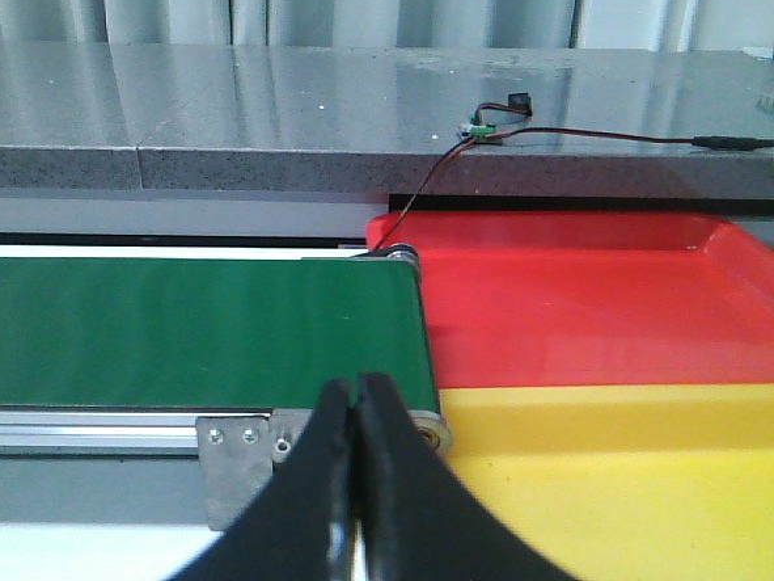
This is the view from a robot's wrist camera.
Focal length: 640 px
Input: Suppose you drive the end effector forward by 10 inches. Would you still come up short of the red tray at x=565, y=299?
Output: Yes
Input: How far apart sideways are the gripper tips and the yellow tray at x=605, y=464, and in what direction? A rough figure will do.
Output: 5 inches right
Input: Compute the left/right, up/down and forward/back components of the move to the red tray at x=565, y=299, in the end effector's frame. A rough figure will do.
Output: 6 inches right, 6 inches down, 15 inches forward
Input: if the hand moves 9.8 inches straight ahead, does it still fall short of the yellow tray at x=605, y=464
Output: No
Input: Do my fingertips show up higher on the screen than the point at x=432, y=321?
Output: No
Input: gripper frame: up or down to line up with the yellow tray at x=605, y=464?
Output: Down
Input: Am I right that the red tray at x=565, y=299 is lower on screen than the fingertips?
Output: No
